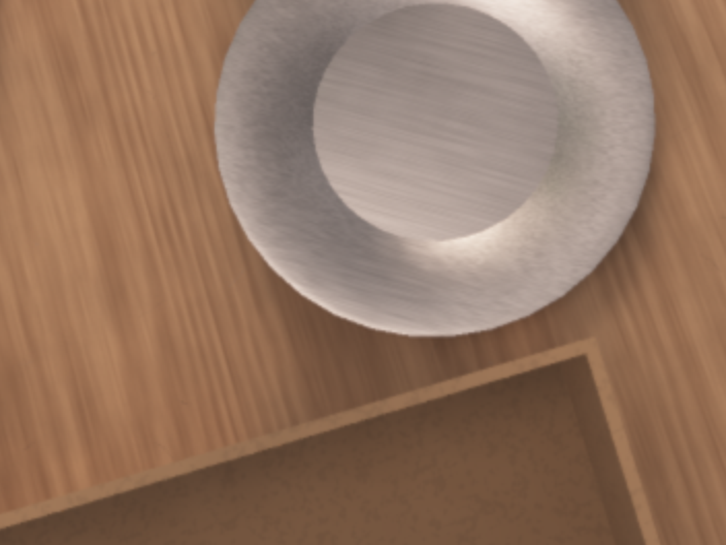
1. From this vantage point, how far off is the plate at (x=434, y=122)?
It's 470 millimeters away.
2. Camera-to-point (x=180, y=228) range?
I'd say 482 millimeters.
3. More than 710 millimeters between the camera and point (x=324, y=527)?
no
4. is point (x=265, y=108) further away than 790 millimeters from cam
no
